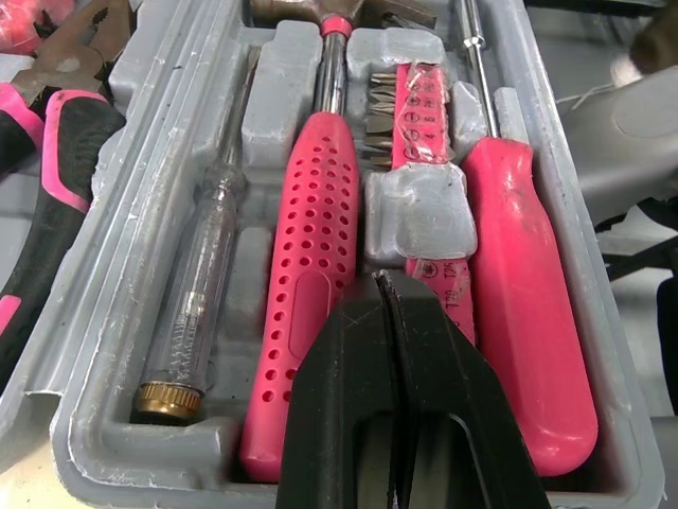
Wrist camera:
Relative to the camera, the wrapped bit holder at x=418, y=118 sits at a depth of 12.7 cm.
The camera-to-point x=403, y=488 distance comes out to 6.3 cm.
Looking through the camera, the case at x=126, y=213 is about 10.1 cm away.
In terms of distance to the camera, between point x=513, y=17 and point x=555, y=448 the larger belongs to point x=513, y=17.
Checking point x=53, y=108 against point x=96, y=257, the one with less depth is point x=96, y=257.
